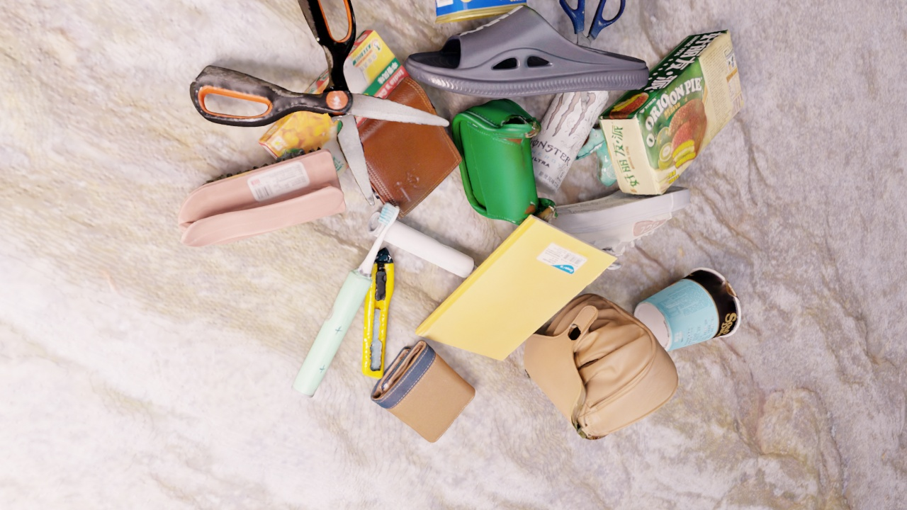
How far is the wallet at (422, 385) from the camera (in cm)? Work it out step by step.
Edges: (391, 362), (457, 417)
Actual size parallel to the image plane ≈ 10.2 cm
Size in the image = √((457 - 391)² + (417 - 362)²) = 86 px
Focal length ≈ 650 px
Distance from the camera = focal length × actual size / size in the image = 650 × 10.2 / 86 = 77.1 cm
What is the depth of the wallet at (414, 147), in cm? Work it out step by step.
Edges: (447, 127), (377, 197)
Actual size parallel to the image plane ≈ 10.1 cm
Size in the image = √((447 - 377)² + (197 - 127)²) = 99 px
Distance from the camera = focal length × actual size / size in the image = 650 × 10.1 / 99 = 66.3 cm
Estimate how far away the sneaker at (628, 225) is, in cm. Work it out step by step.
Edges: (554, 226), (689, 190)
Actual size parallel to the image plane ≈ 18.3 cm
Size in the image = √((689 - 554)² + (226 - 190)²) = 140 px
Distance from the camera = focal length × actual size / size in the image = 650 × 18.3 / 140 = 85.0 cm
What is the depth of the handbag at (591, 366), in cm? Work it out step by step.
Edges: (563, 307), (654, 411)
Actual size parallel to the image plane ≈ 16.9 cm
Size in the image = √((654 - 563)² + (411 - 307)²) = 138 px
Distance from the camera = focal length × actual size / size in the image = 650 × 16.9 / 138 = 79.6 cm
